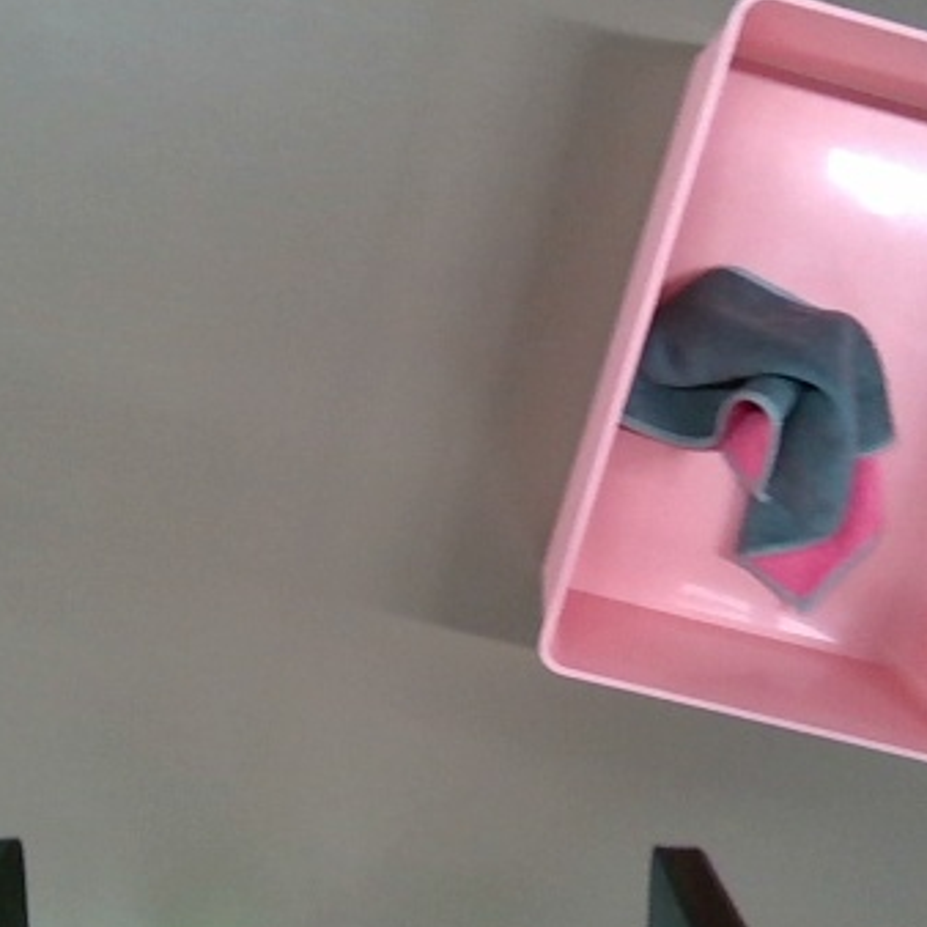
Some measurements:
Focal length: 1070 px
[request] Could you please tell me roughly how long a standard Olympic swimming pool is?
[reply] A standard Olympic swimming pool is 50 metres long.
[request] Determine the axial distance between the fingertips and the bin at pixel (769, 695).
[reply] approx. 37.3 centimetres
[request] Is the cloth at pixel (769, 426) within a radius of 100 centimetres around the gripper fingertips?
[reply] yep
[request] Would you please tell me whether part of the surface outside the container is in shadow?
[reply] Yes, part of the surface beside the container is in shadow.
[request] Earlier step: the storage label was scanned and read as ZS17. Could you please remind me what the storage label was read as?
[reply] It was ZS17.
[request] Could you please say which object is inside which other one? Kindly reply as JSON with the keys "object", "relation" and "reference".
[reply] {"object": "grey and pink cloth", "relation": "in", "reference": "pink bin"}
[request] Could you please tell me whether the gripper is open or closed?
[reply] The gripper is open.
